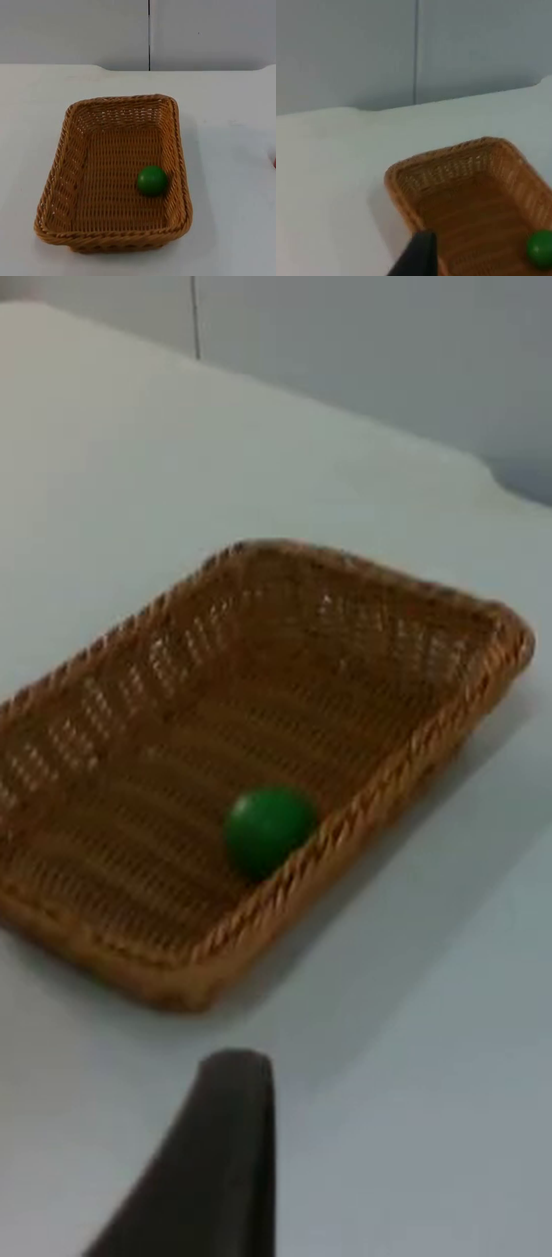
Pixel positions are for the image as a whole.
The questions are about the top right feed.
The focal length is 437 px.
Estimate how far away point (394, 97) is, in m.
0.828
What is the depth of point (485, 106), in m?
0.826
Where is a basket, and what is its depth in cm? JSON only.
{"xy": [453, 151], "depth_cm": 61.8}
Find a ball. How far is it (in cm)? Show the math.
Location: (545, 249)
Edge pixels: (545, 229), (545, 269)
Apparent size = 269 - 229 = 40 px
True size ≈ 4.5 cm
Depth = focal length × true size / apparent size = 437 × 4.5 / 40 = 49.2 cm
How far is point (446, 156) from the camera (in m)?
0.618
